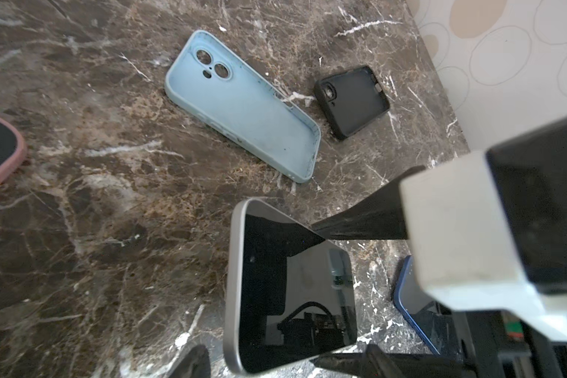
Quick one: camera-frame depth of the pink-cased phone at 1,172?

131mm.

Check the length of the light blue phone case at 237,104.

154mm.

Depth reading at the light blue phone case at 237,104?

235mm.

